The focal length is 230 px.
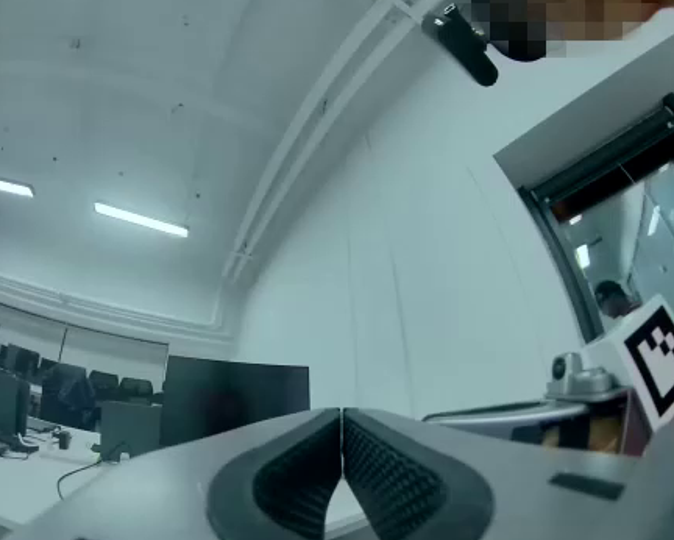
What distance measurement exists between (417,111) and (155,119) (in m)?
2.53

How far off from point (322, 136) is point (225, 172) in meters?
1.34

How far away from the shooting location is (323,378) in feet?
4.30

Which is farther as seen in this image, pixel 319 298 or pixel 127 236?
pixel 127 236

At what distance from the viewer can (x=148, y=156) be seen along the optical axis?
2.21m

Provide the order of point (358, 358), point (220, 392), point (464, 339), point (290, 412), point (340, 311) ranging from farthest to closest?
point (340, 311) → point (358, 358) → point (290, 412) → point (220, 392) → point (464, 339)

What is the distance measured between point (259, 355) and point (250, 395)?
1.59 m

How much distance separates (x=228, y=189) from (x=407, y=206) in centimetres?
257.0

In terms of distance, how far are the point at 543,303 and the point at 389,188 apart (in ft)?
3.05

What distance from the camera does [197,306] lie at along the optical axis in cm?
346.5

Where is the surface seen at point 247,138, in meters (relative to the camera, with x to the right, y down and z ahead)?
(-0.960, -1.440, 2.301)

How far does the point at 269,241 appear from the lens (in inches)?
115.16

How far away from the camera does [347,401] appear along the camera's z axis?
1.09 m

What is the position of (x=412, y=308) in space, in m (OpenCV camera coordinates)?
(0.311, 0.155, 0.931)

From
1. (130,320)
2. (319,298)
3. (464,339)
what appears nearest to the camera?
(464,339)

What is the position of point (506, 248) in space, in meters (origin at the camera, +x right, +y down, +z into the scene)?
(0.547, -0.076, 0.670)

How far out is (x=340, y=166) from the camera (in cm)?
178.1

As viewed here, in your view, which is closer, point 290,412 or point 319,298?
point 290,412

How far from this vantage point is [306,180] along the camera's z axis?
2317 mm

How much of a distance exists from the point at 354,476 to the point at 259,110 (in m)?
2.71

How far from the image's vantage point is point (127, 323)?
2.88 meters

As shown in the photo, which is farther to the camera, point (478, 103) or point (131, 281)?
point (131, 281)

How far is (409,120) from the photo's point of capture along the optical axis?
122.3 centimetres
